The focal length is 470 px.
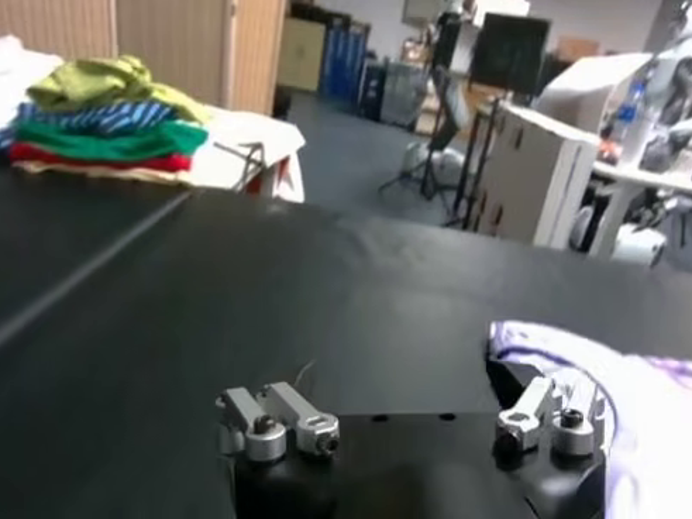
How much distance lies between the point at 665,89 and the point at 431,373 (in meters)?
2.762

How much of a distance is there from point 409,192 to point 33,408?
335.6 cm

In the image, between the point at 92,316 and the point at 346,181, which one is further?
the point at 346,181

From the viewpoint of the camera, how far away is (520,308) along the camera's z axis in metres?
0.525

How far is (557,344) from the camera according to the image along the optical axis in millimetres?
421

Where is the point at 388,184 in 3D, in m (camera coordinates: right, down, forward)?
(0.327, -0.573, 3.525)

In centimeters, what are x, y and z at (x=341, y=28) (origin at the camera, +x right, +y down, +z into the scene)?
(-4.4, -284.3, 574.5)

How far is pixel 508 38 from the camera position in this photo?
7.008 ft

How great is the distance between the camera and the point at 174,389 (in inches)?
13.53

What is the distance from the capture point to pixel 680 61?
231.8 centimetres

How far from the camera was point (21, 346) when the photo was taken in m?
0.359

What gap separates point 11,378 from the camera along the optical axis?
33.1cm

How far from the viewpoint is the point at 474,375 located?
0.407 metres

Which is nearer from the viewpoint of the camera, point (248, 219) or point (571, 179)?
point (248, 219)

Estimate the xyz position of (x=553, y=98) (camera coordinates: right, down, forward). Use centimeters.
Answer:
(120.6, -93.9, 260.0)

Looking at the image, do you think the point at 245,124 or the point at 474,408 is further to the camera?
the point at 245,124

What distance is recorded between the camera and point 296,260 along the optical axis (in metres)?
0.541

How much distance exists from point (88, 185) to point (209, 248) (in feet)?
0.717

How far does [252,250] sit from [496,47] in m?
2.085

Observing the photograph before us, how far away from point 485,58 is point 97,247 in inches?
85.56

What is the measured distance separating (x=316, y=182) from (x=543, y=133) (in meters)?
2.103

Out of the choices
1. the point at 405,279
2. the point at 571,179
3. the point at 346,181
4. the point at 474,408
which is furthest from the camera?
the point at 346,181

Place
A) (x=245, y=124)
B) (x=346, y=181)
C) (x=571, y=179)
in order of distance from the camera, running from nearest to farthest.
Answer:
(x=245, y=124), (x=571, y=179), (x=346, y=181)
